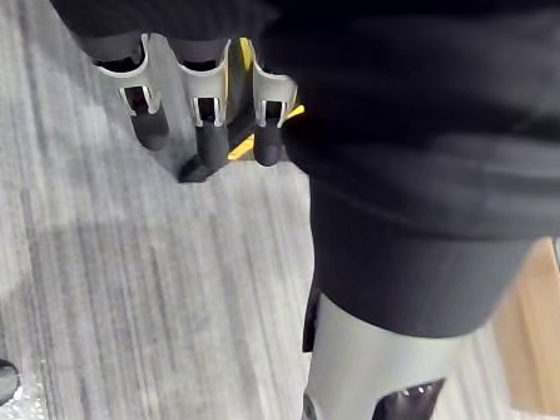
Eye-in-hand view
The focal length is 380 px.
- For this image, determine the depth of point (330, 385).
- 0.088 m
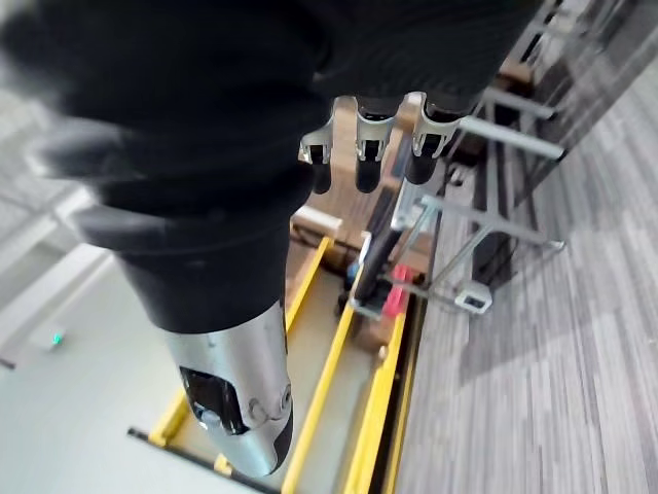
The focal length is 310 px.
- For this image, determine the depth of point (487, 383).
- 1.287 m
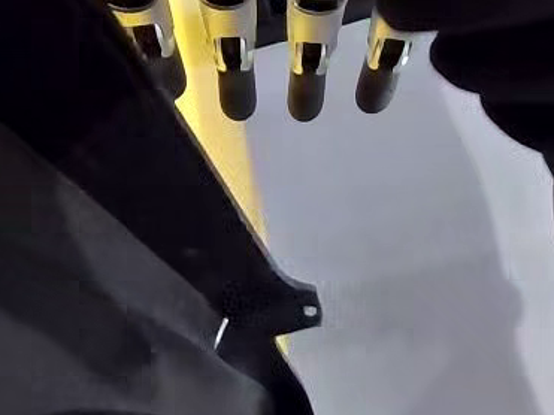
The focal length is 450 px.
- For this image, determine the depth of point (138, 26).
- 0.128 m
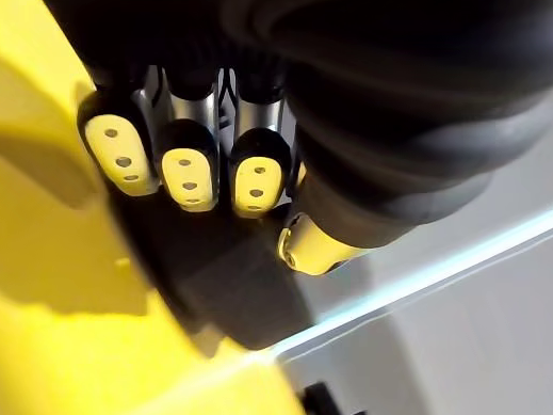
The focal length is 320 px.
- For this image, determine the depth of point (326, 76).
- 0.058 m
